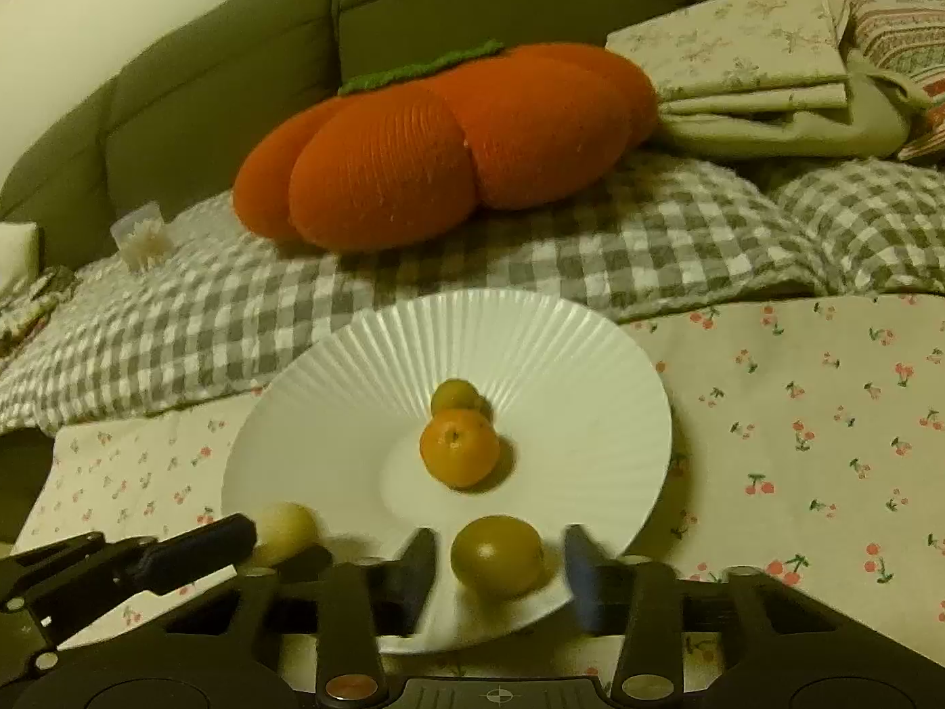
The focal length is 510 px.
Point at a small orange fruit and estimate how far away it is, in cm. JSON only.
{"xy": [460, 446], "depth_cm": 22.6}
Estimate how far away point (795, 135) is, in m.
0.349
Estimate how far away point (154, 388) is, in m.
0.354
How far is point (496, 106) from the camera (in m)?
0.274
